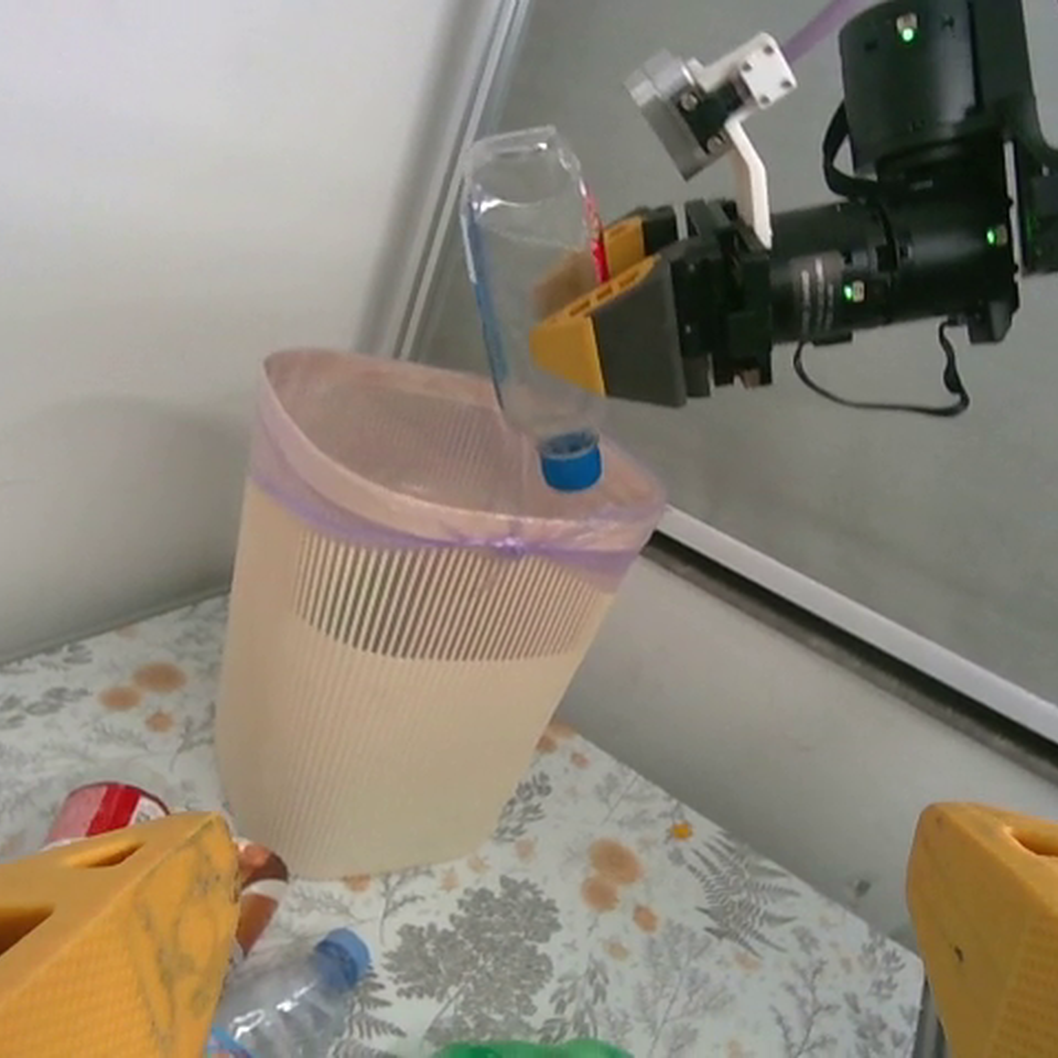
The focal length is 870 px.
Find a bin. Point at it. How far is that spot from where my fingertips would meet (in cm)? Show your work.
Where the fingertips would meet: pixel (572, 852), depth ≈ 9.3 cm
Bin: pixel (389, 706), depth ≈ 51.9 cm
Ahead = object depth − fingertip depth = 51.9 − 9.3 = 42.6 cm
Right of the fingertips ≈ -10.1 cm
Down from the fingertips ≈ 7.1 cm
Straight-line distance = √(ahead² + right² + down²) = √(42.6² + (-10.1)² + 7.1²) = 44.4 cm
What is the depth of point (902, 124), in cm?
34.6
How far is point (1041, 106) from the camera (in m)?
0.668
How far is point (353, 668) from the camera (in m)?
0.505
